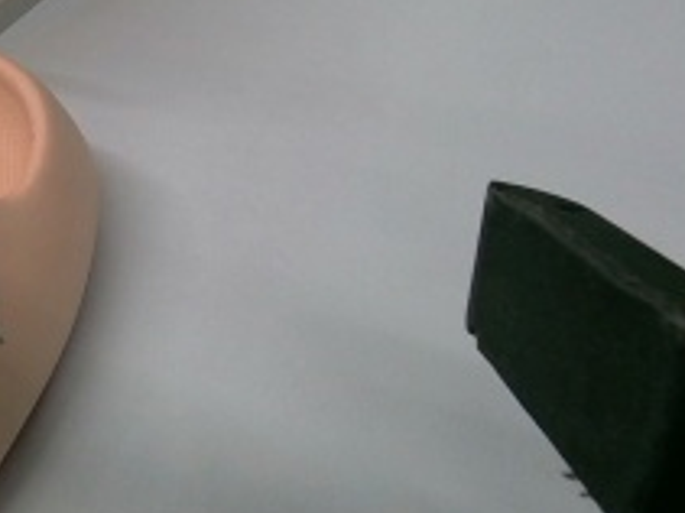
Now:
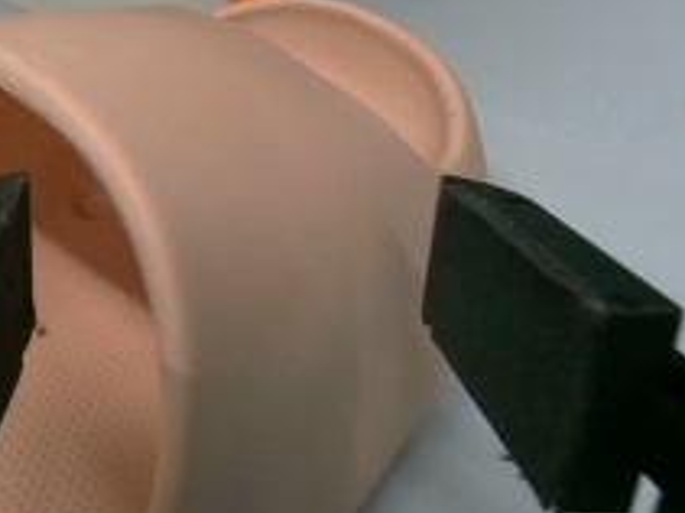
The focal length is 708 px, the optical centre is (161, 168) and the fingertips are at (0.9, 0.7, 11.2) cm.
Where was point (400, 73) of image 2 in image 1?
[4, 100]
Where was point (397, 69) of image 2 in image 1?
[2, 97]
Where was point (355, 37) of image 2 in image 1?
out of view
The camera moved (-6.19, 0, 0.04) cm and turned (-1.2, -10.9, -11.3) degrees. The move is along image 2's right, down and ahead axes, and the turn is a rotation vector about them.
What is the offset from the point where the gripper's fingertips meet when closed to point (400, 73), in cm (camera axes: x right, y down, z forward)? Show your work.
In image 1: (4, 100)
Lens distortion: small
Without the rotation = (4, 100) rotated by (1.2, 10.9, 11.3) degrees = (157, 71)
Parallax in x = 157 - 400 = -243 px
Pixels from centre = 157 - 161 = -4 px
Depth = (focal length * move right - pixels from centre * move ahead) / parallax = (708 * (-6.19) - (-4) * 0.04) / (-243) = (-4382.52 - (-0.16)) / (-243) = -4382.36 / (-243) = 18.0 cm
Right of the camera = (x - centre x) * depth / focal length = (400 - 161) * 18.0 / 708 = 6.1 cm
Down from the camera = (y - centre y) * depth / focal length = (73 - 168) * 18.0 / 708 = -2.4 cm
From the fingertips = (right, down, depth) - fingertips = (6.1, -2.4, 18.0) - (0.9, 0.7, 11.2) = (5.2, -3.1, 6.8) cm
Is that point where the fingertips would close? no
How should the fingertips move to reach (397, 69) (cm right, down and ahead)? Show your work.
In image 1: (2, 97)
Lens distortion: small
Without the rotation = (2, 97) rotated by (1.2, 10.9, 11.3) degrees = (156, 68)
Parallax in x = 156 - 397 = -241 px
Pixels from centre = 156 - 161 = -5 px
Depth = (focal length * move right - pixels from centre * move ahead) / parallax = (708 * (-6.19) - (-5) * 0.04) / (-241) = (-4382.52 - (-0.2)) / (-241) = -4382.32 / (-241) = 18.2 cm
Right of the camera = (x - centre x) * depth / focal length = (397 - 161) * 18.2 / 708 = 6.1 cm
Down from the camera = (y - centre y) * depth / focal length = (69 - 168) * 18.2 / 708 = -2.5 cm
From the fingertips = (right, down, depth) - fingertips = (6.1, -2.5, 18.2) - (0.9, 0.7, 11.2) = (5.2, -3.2, 7.0) cm
Is that point where the fingertips would close? no
